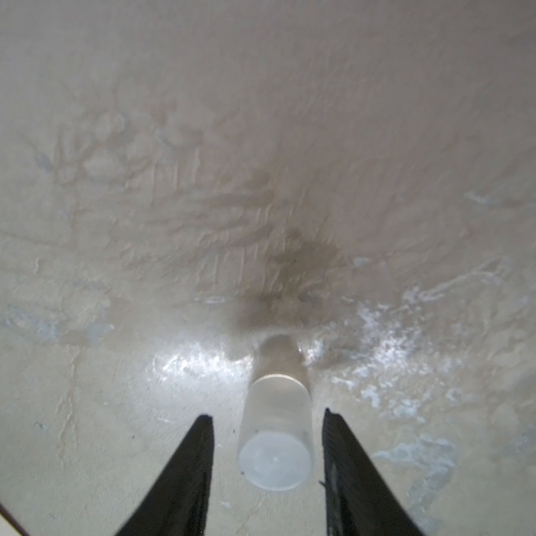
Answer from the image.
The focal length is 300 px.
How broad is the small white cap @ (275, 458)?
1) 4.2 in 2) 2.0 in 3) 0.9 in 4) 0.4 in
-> 3
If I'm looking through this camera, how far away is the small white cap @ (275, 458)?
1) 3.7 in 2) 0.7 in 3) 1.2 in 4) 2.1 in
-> 1
